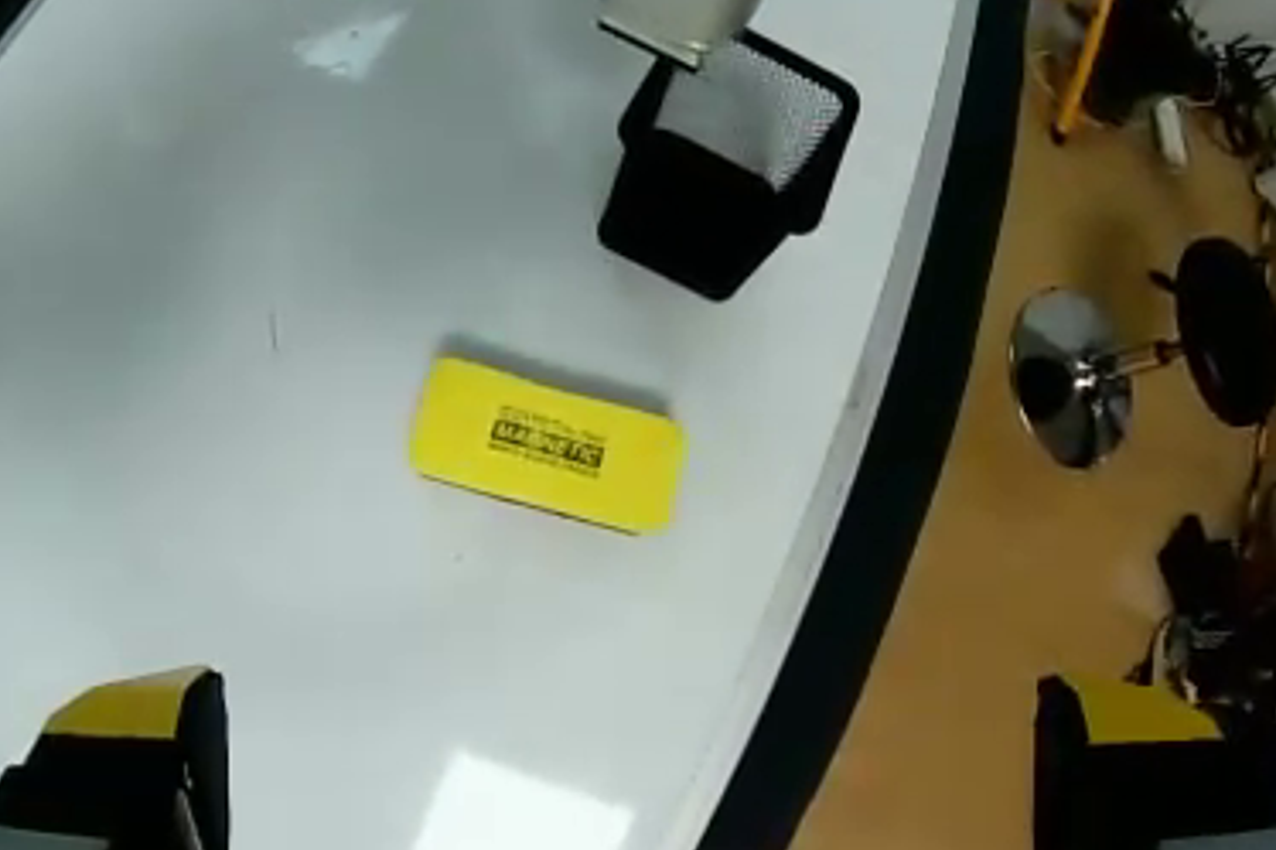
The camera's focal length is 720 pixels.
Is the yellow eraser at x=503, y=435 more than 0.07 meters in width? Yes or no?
No

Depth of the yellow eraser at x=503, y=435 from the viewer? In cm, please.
Roughly 28.3 centimeters from the viewpoint.

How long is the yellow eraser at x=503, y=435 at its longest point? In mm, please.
Roughly 107 millimeters at its longest.

